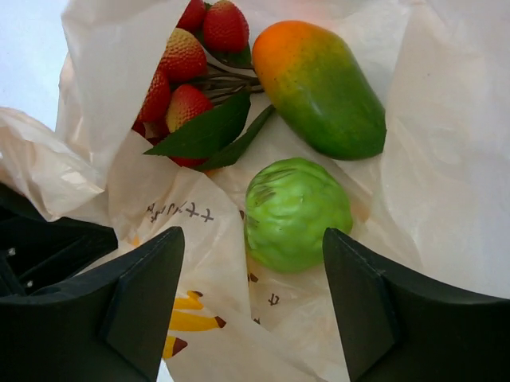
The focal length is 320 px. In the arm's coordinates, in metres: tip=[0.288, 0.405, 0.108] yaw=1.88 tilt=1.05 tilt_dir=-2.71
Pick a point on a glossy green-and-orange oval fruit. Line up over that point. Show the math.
Glossy green-and-orange oval fruit: at (314, 81)
Spot straight below the gripper: (271, 236)
Gap right in the image ≈ 0.032 m
Gap up in the image ≈ 0.096 m
Image right, in the arm's axes = (cos(yaw), sin(yaw)) = (cos(1.88), sin(1.88)) = (-0.304, 0.953)
Image up, in the arm's axes = (-sin(yaw), cos(yaw)) = (-0.953, -0.304)
Move = gap right × image right + gap up × image up = 0.032 × (-0.304, 0.953) + 0.096 × (-0.953, -0.304) = (-0.101, 0.001) m
Target = tip + move = (0.288, 0.405) + (-0.101, 0.001) = (0.187, 0.406) m
Length of the move = √((-0.101)² + 0.001²) = 0.101 m
Lined up before the move (within 0.02 m)? 0.101 ≥ 0.02, so no
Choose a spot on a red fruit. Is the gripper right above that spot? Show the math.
Red fruit: at (225, 28)
Spot straight below the gripper: (271, 236)
Gap right in the image ≈ -0.030 m
Gap up in the image ≈ 0.151 m
Image right, in the arm's axes = (cos(yaw), sin(yaw)) = (cos(1.88), sin(1.88)) = (-0.304, 0.953)
Image up, in the arm's axes = (-sin(yaw), cos(yaw)) = (-0.953, -0.304)
Move = gap right × image right + gap up × image up = -0.030 × (-0.304, 0.953) + 0.151 × (-0.953, -0.304) = (-0.135, -0.074) m
Target = tip + move = (0.288, 0.405) + (-0.135, -0.074) = (0.153, 0.331) m
Length of the move = √((-0.135)² + (-0.074)²) = 0.154 m
Lined up (within 0.02 m)? 0.154 ≥ 0.02, so no
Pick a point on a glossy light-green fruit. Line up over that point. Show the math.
Glossy light-green fruit: at (296, 200)
Spot straight below the gripper: (271, 236)
Gap right in the image ≈ 0.017 m
Gap up in the image ≈ 0.022 m
Image right, in the arm's axes = (cos(yaw), sin(yaw)) = (cos(1.88), sin(1.88)) = (-0.304, 0.953)
Image up, in the arm's axes = (-sin(yaw), cos(yaw)) = (-0.953, -0.304)
Move = gap right × image right + gap up × image up = 0.017 × (-0.304, 0.953) + 0.022 × (-0.953, -0.304) = (-0.026, 0.010) m
Target = tip + move = (0.288, 0.405) + (-0.026, 0.010) = (0.262, 0.415) m
Length of the move = √((-0.026)² + 0.010²) = 0.028 m
Lined up before the move (within 0.02 m)? 0.028 ≥ 0.02, so no
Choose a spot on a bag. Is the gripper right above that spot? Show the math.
Bag: at (443, 99)
Spot straight below the gripper: (271, 236)
Gap right in the image ≈ 0.126 m
Gap up in the image ≈ 0.102 m
Image right, in the arm's axes = (cos(yaw), sin(yaw)) = (cos(1.88), sin(1.88)) = (-0.304, 0.953)
Image up, in the arm's axes = (-sin(yaw), cos(yaw)) = (-0.953, -0.304)
Move = gap right × image right + gap up × image up = 0.126 × (-0.304, 0.953) + 0.102 × (-0.953, -0.304) = (-0.136, 0.089) m
Target = tip + move = (0.288, 0.405) + (-0.136, 0.089) = (0.152, 0.494) m
Length of the move = √((-0.136)² + 0.089²) = 0.163 m
Lined up (within 0.02 m)? 0.163 ≥ 0.02, so no
